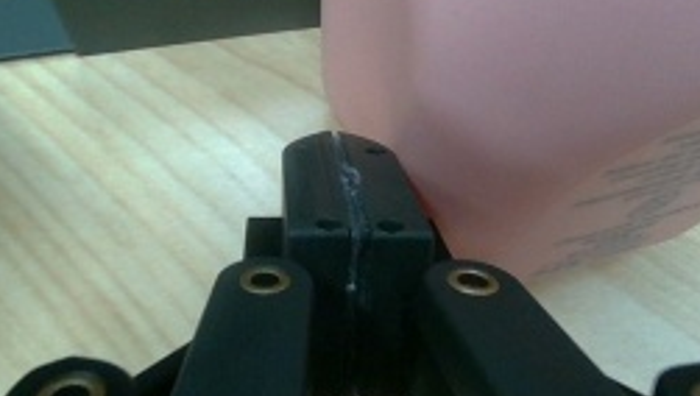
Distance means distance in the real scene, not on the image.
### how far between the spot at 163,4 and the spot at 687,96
about 11.4 cm

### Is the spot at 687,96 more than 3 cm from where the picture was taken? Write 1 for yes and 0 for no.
1

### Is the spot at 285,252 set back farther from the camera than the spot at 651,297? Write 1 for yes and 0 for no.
0

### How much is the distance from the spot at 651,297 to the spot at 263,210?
about 8.3 cm

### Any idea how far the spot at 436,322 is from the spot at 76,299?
about 8.6 cm

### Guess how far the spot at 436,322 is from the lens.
about 7.1 cm

